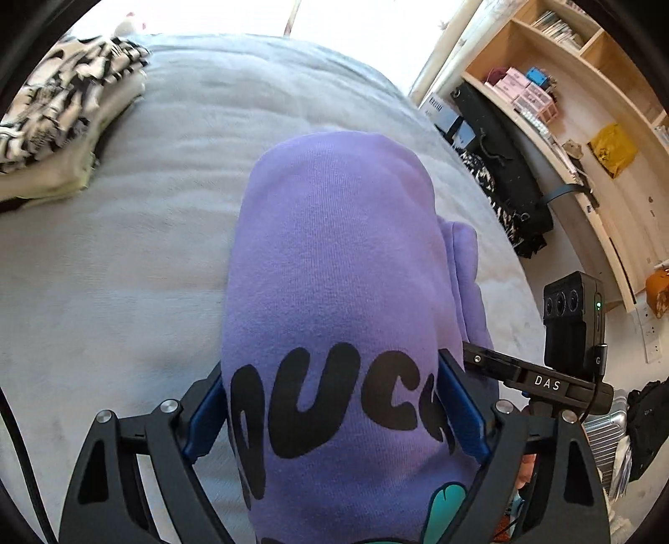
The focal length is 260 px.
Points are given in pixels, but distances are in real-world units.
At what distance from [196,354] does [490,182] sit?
1.073 m

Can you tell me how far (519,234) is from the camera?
78.3cm

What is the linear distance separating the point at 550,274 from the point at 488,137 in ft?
2.045

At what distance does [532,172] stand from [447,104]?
49.9 centimetres

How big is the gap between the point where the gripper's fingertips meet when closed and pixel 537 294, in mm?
1170

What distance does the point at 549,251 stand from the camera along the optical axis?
809mm

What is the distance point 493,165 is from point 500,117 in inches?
9.70

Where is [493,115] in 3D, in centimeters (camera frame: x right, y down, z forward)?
(64.9, -67.8, 72.0)

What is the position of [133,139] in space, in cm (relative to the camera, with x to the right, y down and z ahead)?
(-23.8, -17.2, 20.0)

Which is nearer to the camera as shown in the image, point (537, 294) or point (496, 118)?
point (496, 118)

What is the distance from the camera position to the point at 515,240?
810 mm

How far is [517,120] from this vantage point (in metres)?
0.614

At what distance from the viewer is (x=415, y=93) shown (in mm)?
955

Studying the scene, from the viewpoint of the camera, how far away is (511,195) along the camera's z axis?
0.736 meters

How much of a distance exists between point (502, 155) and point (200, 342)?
1.048 m

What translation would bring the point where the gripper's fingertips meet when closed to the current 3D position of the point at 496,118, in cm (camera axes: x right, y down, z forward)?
(66.6, -70.7, 59.2)

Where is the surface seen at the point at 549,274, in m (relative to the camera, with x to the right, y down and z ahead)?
(0.934, -0.039, 0.816)

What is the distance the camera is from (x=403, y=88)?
0.909 m

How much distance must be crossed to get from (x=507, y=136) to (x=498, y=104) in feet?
0.439

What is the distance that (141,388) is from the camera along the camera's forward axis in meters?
0.139

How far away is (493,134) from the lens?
71.7 centimetres
